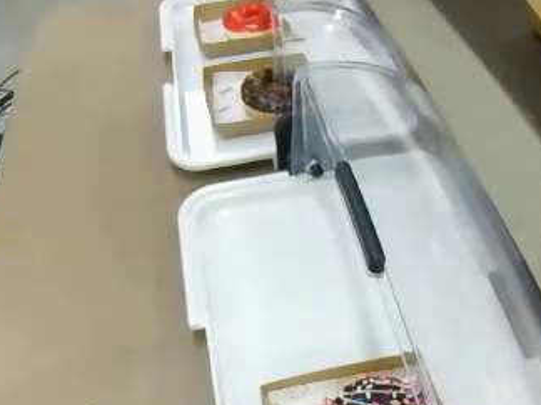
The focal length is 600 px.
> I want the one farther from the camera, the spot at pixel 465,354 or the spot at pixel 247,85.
the spot at pixel 247,85
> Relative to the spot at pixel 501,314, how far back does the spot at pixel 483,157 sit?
142.0 cm
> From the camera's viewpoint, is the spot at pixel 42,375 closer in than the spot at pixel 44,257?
yep
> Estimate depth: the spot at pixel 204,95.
81.3 cm
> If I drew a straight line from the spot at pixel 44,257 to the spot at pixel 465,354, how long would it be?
45.9 cm
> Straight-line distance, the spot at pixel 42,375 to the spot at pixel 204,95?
43.5 cm
